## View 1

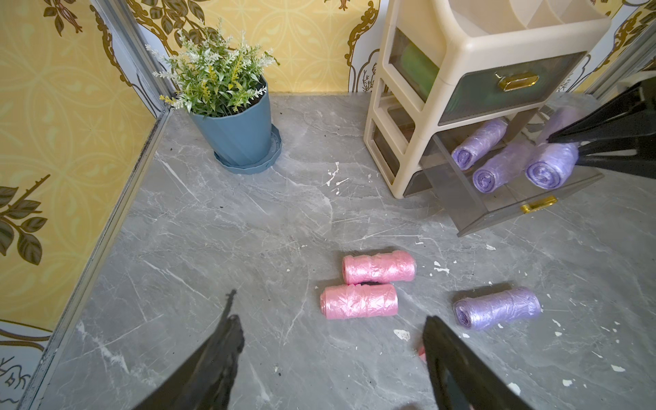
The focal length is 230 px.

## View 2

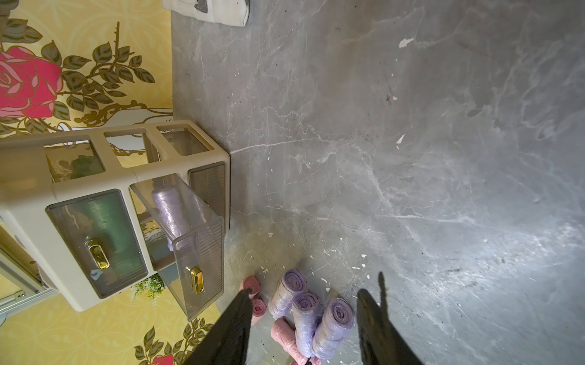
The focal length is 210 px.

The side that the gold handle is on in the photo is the left.
